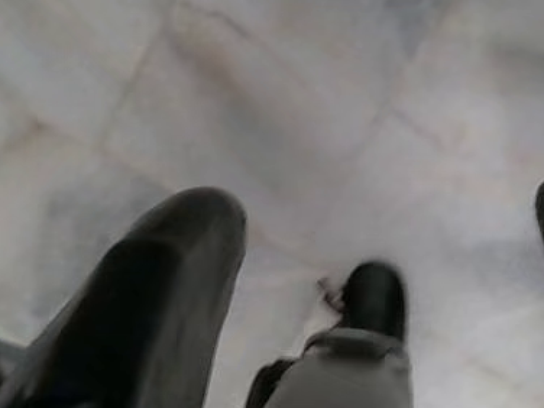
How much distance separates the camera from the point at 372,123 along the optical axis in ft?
2.101

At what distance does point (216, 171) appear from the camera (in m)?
0.680

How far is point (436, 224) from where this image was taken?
24.61 inches

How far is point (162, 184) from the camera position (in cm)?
69.6

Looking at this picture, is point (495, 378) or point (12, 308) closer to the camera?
point (495, 378)

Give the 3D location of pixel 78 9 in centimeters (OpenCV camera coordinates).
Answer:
(-23.2, -23.5, 72.3)

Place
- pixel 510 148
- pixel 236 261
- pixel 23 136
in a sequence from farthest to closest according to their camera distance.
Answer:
pixel 23 136, pixel 510 148, pixel 236 261

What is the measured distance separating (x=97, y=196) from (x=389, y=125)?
0.355 meters

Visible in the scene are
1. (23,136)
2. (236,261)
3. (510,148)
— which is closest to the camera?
(236,261)

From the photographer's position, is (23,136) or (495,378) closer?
(495,378)

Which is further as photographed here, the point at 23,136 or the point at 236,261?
the point at 23,136

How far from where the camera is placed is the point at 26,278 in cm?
74.3

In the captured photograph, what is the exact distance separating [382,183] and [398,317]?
146mm

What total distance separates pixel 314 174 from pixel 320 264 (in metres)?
0.101

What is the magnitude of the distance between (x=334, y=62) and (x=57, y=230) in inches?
15.36

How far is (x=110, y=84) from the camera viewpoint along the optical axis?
0.712 m

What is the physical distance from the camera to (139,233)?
10.0 centimetres

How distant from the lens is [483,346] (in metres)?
0.616

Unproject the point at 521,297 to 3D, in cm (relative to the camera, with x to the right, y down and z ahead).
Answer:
(26.8, 10.0, 60.6)

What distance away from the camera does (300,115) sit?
2.159ft

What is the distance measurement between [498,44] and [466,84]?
0.055 meters

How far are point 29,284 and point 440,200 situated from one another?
1.659 feet

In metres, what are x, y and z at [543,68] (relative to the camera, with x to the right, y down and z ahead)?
(0.290, -0.144, 0.601)
